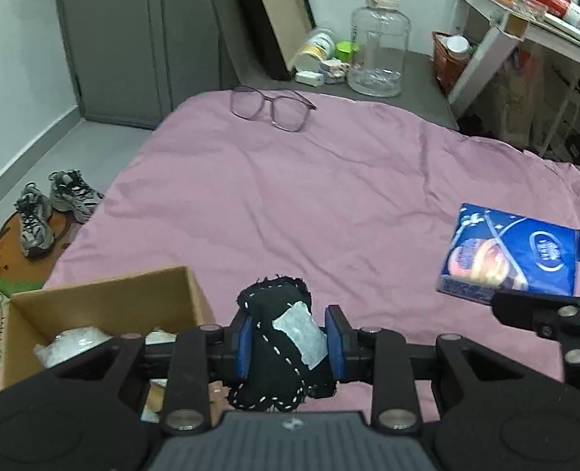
Input: Please compute the straight-line distance between pixel (477,84) and the small black fabric pouch at (281,350). I need it in inches. A rough figure will do. Leave out the unit.
Output: 28
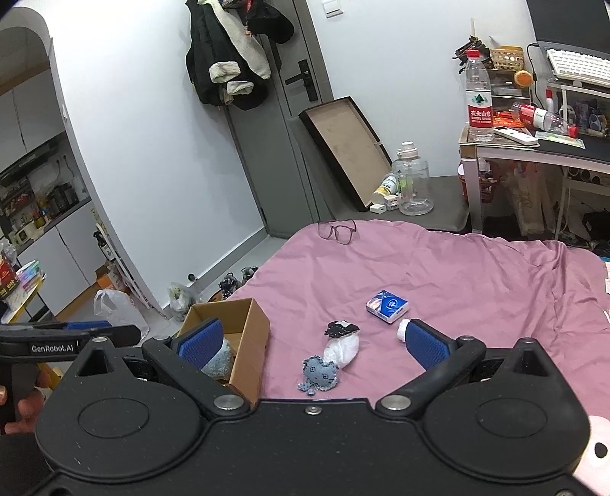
Input: Please compute the straight-line distance between the blue tissue pack at (387,305) and pixel (374,77). I need it in inches. A rough figure will do. Leave out the unit.
Output: 38
